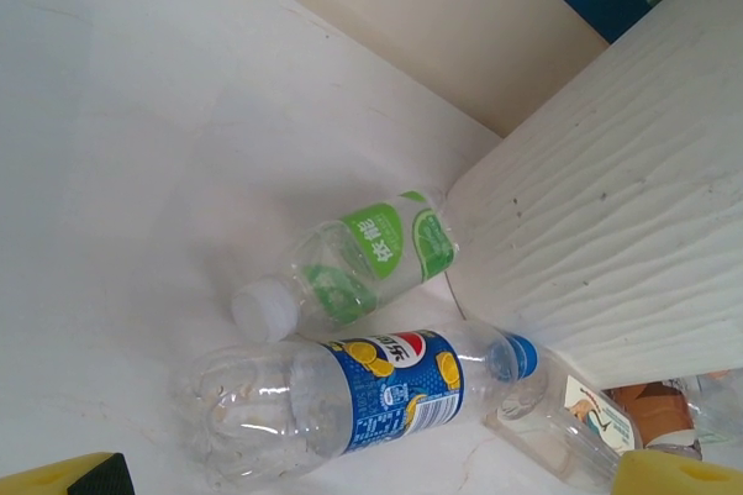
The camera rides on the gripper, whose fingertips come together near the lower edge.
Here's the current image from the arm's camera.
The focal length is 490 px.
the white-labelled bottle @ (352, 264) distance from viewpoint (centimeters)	25.4
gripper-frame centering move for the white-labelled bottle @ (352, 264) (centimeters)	left: 0.8, then down: 2.4
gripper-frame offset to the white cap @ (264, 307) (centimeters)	left: 4.9, then down: 3.2, then forward: 13.4
